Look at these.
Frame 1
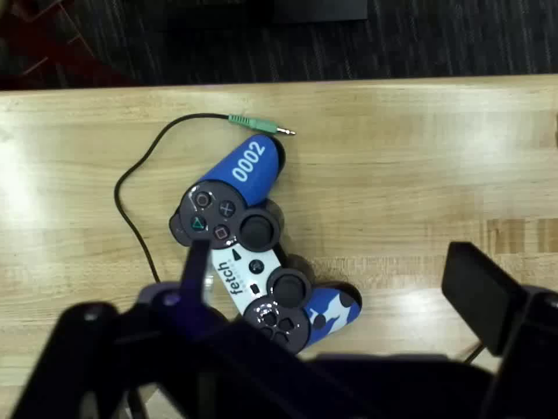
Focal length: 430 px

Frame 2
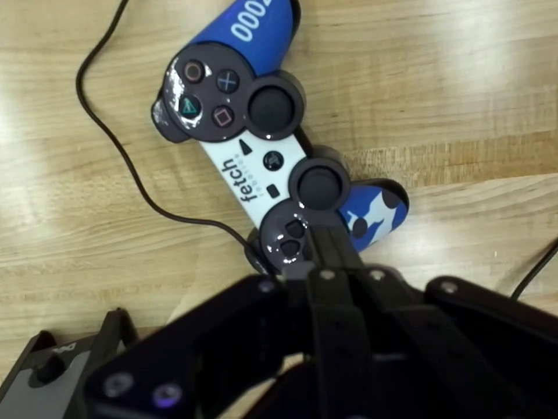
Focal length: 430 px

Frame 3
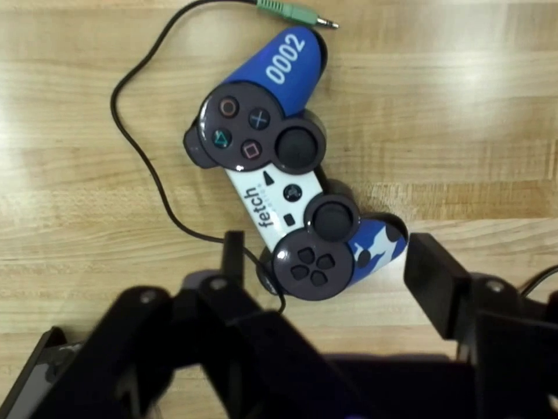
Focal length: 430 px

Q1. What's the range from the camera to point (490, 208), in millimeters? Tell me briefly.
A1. Estimated at 295mm.

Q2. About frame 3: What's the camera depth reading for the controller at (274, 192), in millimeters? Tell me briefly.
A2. 237mm from the camera.

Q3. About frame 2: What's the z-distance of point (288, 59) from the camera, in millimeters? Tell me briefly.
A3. It's roughly 245mm from the lens.

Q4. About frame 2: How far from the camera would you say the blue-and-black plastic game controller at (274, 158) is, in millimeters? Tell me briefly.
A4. Roughly 215mm.

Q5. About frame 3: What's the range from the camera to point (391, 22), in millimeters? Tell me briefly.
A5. Depth: 258mm.

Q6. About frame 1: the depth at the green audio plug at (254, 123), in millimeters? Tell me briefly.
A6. Estimated at 307mm.

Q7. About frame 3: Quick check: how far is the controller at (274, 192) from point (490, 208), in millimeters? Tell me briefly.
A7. It comes to 155mm.

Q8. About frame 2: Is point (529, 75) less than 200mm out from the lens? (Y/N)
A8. N.

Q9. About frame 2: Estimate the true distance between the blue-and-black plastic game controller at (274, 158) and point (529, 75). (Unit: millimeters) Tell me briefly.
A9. Roughly 159mm in a straight line.

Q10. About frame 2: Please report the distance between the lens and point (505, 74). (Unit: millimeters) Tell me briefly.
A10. Looks like 254mm.

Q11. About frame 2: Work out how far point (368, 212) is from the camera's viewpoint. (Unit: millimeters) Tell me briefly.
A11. Close to 230mm.

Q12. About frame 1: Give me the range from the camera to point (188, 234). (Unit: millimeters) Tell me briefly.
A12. Roughly 287mm from the viewpoint.

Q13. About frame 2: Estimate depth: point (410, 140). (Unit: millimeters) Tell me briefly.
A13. Its depth is about 261mm.

